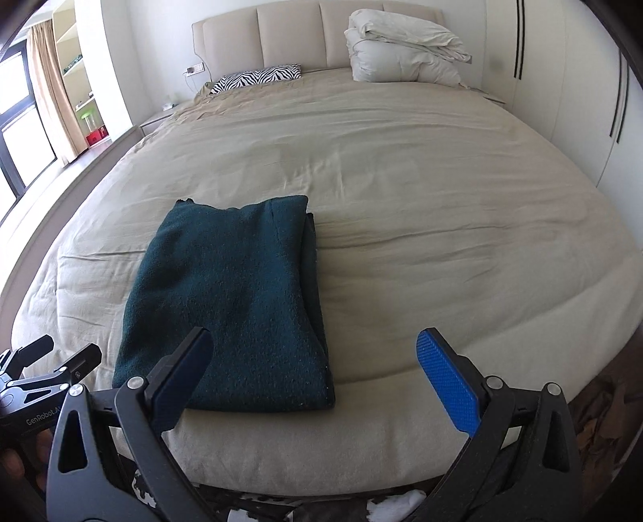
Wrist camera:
Need the closer of the surface at (461, 191) and the surface at (371, 311) to the camera.
Answer: The surface at (371, 311)
Along the viewing direction, how far away is the surface at (441, 160) in millimeters?
Answer: 433 mm
How far away does the surface at (451, 155) sit from the point where this was shot in millimeters?
Answer: 446 mm
Compared with the surface at (214, 199), is the surface at (260, 272) farther from the camera? (yes/no)
Answer: No
Please report the distance between the lens and the surface at (279, 272). Use millimeters.
Answer: 232 mm
Distance, the surface at (214, 199) to the surface at (451, 155) in millimeters?
Answer: 488 mm
